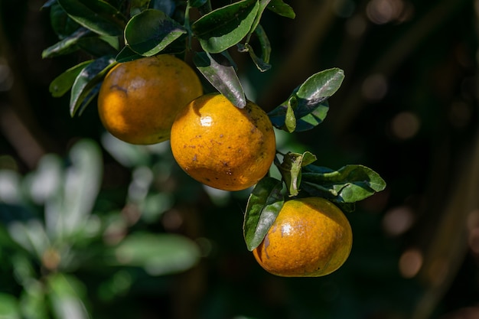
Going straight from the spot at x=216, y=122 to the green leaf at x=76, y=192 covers 55.3 centimeters.
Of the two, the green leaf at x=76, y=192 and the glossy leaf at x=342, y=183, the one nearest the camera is the glossy leaf.
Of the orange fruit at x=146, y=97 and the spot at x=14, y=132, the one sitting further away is the spot at x=14, y=132.
